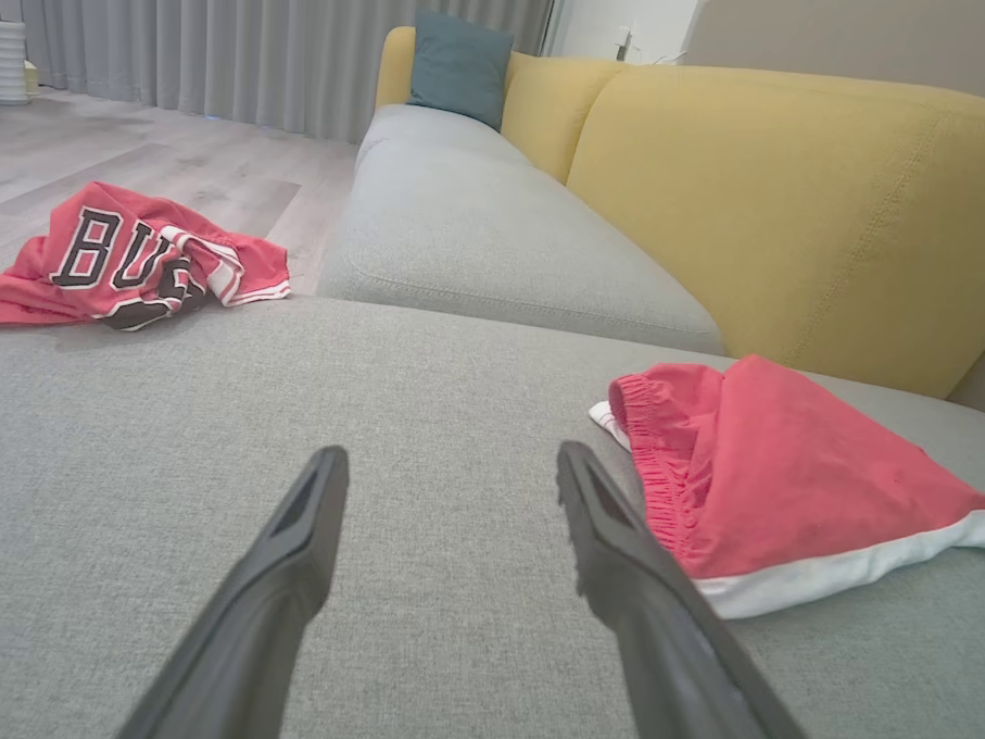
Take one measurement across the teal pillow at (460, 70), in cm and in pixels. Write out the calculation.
Real size ≈ 43.7 cm
Endpoints: (413, 64), (505, 76)
Size in the image = √((505 − 413)² + (76 − 64)²) = 93 px
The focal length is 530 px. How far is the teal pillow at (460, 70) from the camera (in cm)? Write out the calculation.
Depth = focal length × real size ÷ size in the image = 530 × 43.7 ÷ 93 = 249.0 cm
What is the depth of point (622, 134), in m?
1.245
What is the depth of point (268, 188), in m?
2.107
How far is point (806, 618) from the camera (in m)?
0.250
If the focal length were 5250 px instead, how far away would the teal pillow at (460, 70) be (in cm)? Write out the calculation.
Depth = focal length × real size ÷ size in the image = 5250 × 43.7 ÷ 93 = 2466.9 cm
